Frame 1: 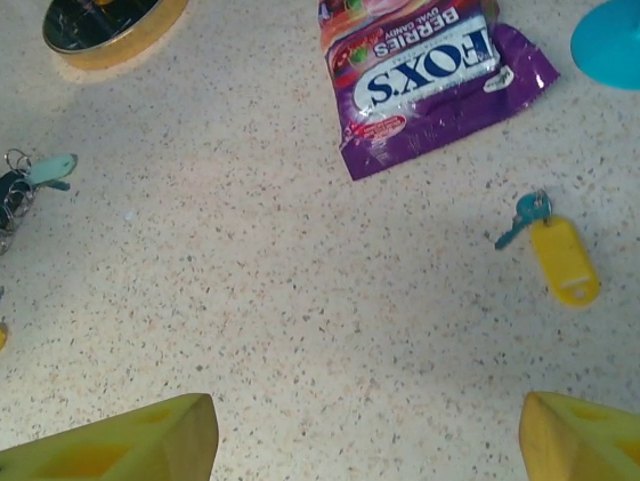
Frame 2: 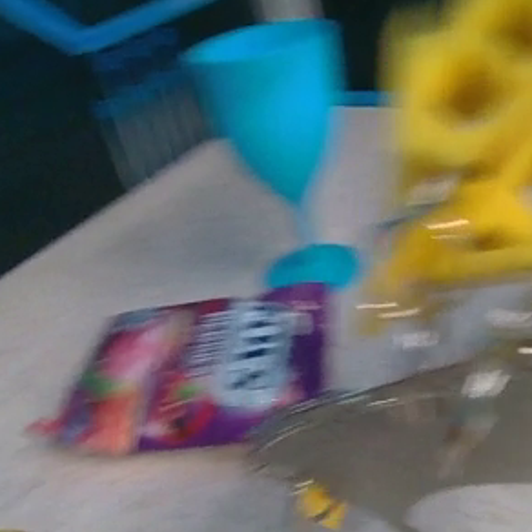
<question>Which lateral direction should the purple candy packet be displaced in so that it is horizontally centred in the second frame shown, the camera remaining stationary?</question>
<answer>right</answer>
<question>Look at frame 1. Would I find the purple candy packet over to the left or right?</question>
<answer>right</answer>
